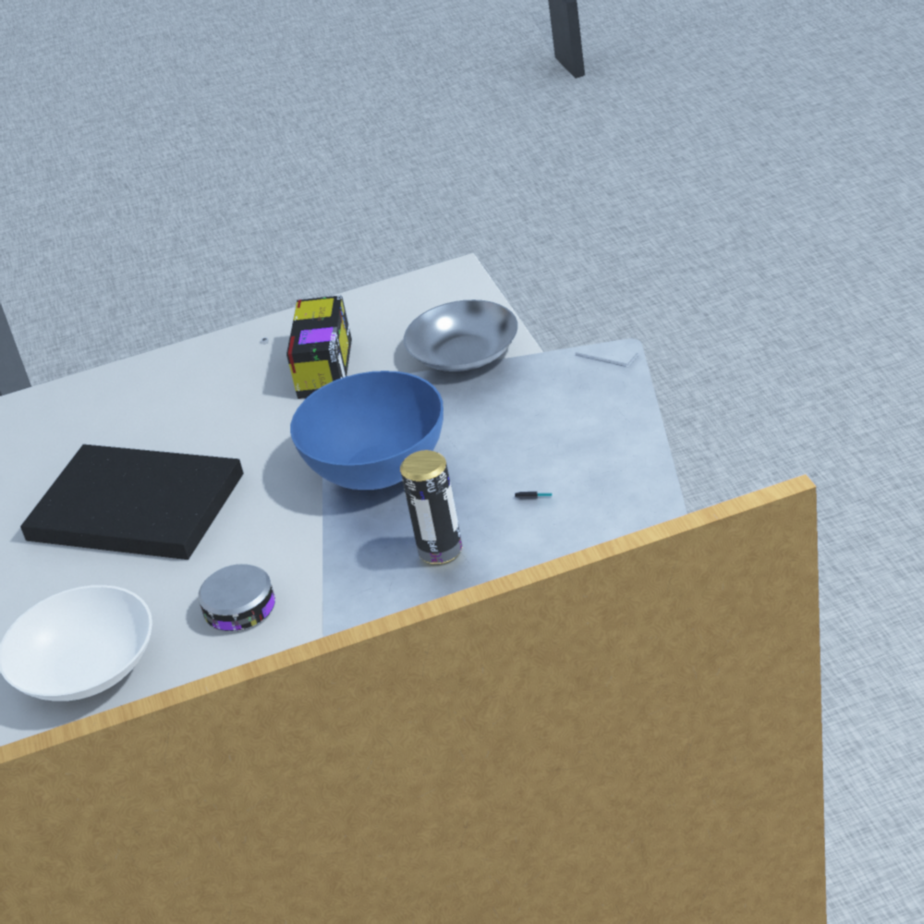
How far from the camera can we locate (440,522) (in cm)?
196.1

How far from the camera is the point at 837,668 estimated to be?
2.881m

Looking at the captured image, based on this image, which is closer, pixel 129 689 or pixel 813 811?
pixel 813 811

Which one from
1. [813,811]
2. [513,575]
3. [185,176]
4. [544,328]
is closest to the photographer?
[513,575]

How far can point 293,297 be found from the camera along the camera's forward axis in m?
4.060

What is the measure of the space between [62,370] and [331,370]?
1.845 meters

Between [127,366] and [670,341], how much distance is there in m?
1.569

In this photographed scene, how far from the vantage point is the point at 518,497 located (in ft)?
6.795

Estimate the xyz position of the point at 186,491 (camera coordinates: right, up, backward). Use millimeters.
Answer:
(-344, -36, -2142)

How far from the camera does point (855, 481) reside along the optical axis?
3.248m

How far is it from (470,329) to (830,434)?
1235 millimetres

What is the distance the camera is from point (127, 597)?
77.89 inches

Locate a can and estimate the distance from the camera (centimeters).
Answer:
[237,598], 195.5 centimeters

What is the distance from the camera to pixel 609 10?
5065 mm

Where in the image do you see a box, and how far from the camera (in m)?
(318,344), 2.268 m

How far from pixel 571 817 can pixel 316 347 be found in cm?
82.8

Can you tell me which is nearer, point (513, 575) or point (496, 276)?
point (513, 575)

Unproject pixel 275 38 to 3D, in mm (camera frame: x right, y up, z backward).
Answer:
(-570, 1298, -5260)

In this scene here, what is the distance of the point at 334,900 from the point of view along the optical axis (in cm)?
162.8
